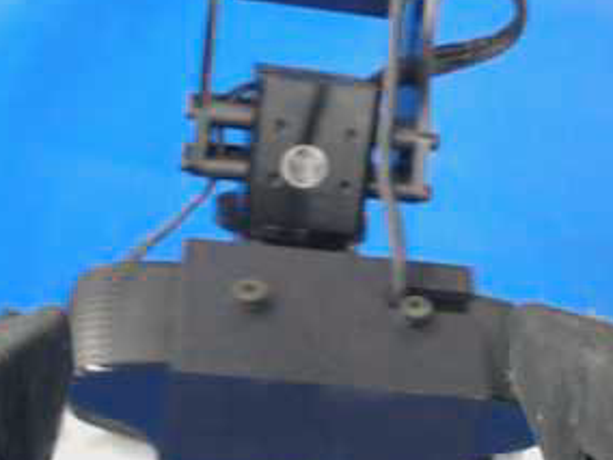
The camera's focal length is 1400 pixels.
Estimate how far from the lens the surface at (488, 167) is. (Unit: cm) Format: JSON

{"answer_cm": 62.8}

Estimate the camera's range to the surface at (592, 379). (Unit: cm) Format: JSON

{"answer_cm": 12.7}

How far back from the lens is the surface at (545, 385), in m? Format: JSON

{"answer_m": 0.144}

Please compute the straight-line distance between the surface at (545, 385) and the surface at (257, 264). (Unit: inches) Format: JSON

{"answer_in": 4.2}

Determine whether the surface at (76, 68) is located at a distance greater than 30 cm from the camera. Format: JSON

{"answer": true}

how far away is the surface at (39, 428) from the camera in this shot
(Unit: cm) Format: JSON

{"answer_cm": 14.9}

